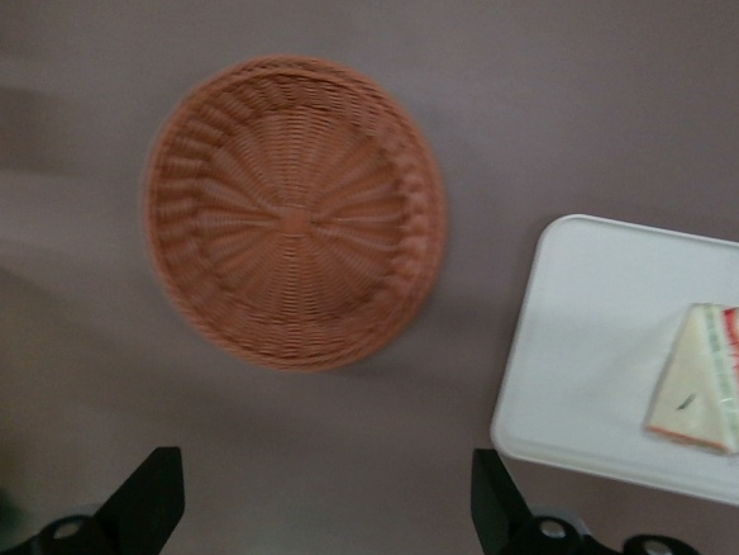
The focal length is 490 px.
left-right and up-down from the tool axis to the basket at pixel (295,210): left: 2 in, then up: 3 in
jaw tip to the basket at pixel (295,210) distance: 15 in
